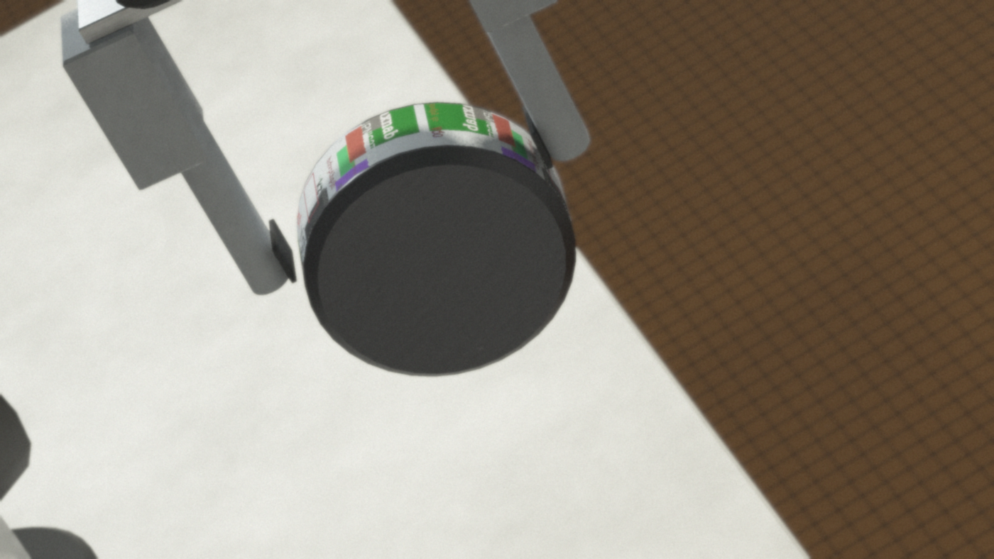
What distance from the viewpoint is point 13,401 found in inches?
61.06

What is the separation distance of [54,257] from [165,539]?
27.1cm

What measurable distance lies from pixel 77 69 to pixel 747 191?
7.280 ft

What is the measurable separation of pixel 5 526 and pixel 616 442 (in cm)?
26.2

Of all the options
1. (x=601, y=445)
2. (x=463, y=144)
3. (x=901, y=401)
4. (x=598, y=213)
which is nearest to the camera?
(x=463, y=144)

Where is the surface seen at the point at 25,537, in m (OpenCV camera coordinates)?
(-0.208, 0.114, 1.397)

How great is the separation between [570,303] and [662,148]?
180.9 centimetres

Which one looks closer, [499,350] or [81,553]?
[499,350]

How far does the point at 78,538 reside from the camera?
1.38 meters

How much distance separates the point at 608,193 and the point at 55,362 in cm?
167.8

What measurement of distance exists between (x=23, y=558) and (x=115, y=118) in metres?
0.46

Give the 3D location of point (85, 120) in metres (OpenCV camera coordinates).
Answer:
(-0.226, -0.087, 1.736)

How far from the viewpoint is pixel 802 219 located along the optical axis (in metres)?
3.04

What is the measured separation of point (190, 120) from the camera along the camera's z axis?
94.2cm

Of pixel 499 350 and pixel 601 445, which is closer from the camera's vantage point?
pixel 499 350

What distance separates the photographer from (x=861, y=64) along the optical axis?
319.4 centimetres

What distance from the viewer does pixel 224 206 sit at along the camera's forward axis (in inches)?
37.80

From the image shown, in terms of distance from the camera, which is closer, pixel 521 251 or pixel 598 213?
pixel 521 251

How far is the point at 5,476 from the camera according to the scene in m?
1.32

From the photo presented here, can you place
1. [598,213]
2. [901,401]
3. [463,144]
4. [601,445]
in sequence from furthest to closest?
[598,213] → [901,401] → [601,445] → [463,144]

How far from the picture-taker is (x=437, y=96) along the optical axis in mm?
1607

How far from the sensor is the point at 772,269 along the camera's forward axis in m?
3.00

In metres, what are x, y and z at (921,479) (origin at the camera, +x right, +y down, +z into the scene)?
(0.361, 0.170, 2.691)
